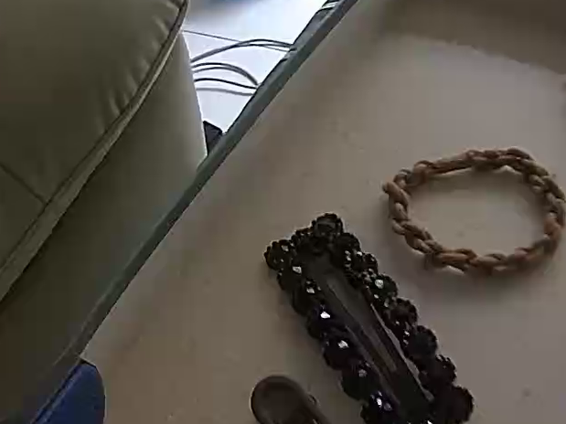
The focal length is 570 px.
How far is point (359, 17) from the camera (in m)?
0.218
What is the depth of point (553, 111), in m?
0.211
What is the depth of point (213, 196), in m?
0.171
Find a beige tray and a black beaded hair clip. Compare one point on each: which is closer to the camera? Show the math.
Beige tray: at (444, 52), depth ≈ 23.2 cm
Black beaded hair clip: at (383, 357), depth ≈ 15.3 cm
Depths: 15.3 < 23.2
Answer: black beaded hair clip
